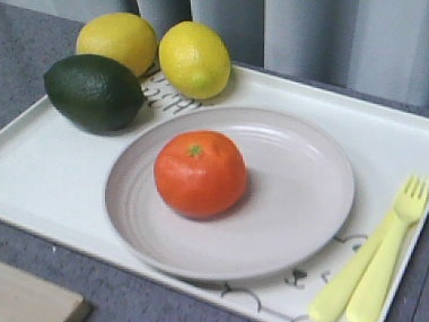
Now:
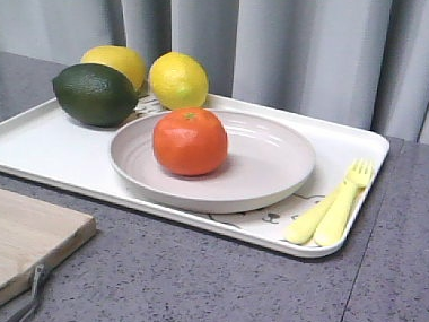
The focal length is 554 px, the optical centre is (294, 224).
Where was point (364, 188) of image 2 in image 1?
[417, 222]
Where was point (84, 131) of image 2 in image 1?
[83, 140]
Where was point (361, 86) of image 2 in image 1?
[422, 54]
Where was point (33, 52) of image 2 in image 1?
[37, 6]
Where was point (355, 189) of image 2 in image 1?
[404, 228]
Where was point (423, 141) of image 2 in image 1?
out of view
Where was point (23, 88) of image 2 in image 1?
[24, 66]
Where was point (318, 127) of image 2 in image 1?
[366, 110]
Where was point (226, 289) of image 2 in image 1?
out of view
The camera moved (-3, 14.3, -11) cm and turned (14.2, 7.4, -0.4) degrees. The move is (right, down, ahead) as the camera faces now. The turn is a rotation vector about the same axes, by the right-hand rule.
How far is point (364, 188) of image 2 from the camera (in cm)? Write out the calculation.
In image 1: (417, 222)
Lens distortion: small
Corrected for the turn = (417, 222) rotated by (-14.2, -7.4, 0.4) degrees = (345, 361)
Shift in y = 361 - 188 = 173 px
Pixels from centre = 361 - 224 = 137 px
Depth = (focal length * move down - pixels from centre * move ahead) / shift = (554 * 14.3 - 137 * (-11)) / 173 = (7922.2 - (-1507)) / 173 = 9429.2 / 173 = 54.5 cm
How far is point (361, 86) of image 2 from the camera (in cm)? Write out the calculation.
In image 1: (422, 54)
Lens distortion: small
Corrected for the turn = (422, 54) rotated by (-14.2, -7.4, 0.4) degrees = (345, 199)
Shift in y = 199 - 86 = 113 px
Pixels from centre = 199 - 224 = -25 px
Depth = (focal length * move down - pixels from centre * move ahead) / shift = (554 * 14.3 - (-25) * (-11)) / 113 = (7922.2 - 275) / 113 = 7647.2 / 113 = 67.7 cm
